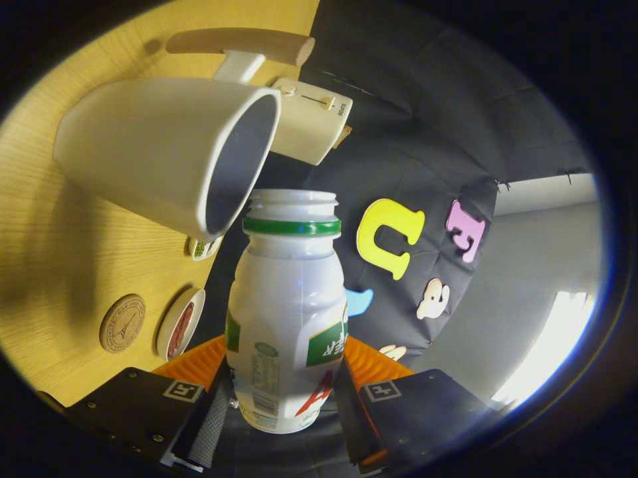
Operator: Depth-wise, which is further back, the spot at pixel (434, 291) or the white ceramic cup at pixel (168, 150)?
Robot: The spot at pixel (434, 291).
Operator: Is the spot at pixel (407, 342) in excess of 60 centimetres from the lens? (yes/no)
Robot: Yes.
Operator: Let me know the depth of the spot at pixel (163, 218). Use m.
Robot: 0.07 metres.
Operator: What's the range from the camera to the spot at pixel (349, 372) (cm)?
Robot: 9 centimetres.
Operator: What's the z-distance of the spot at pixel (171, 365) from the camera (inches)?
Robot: 3 inches.
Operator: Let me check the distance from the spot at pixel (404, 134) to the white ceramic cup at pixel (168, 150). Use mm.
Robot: 1224 millimetres.
